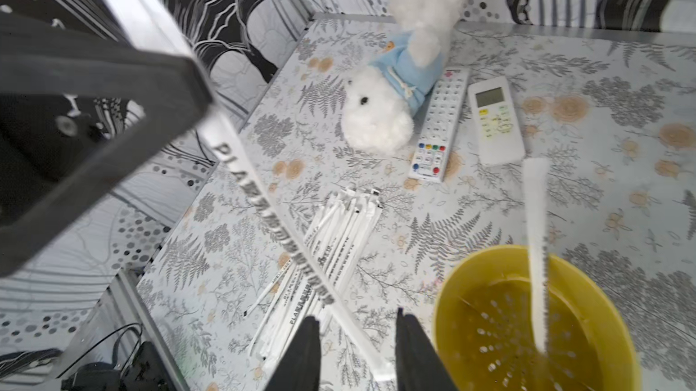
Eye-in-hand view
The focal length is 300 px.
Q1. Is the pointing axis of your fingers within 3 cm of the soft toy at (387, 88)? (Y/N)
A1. N

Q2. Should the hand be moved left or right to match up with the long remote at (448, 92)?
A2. right

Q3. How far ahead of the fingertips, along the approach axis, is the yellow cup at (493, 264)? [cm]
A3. approximately 12.7 cm

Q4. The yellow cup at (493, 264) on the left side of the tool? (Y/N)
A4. N

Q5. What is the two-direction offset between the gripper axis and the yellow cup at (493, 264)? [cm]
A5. right 11.0 cm, then down 9.8 cm

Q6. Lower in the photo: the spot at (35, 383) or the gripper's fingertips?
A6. the spot at (35, 383)

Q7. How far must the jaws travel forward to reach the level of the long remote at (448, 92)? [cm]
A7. approximately 39.6 cm

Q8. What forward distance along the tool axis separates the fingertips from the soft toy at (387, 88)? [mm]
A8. approximately 363 mm

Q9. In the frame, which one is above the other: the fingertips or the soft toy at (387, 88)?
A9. the soft toy at (387, 88)

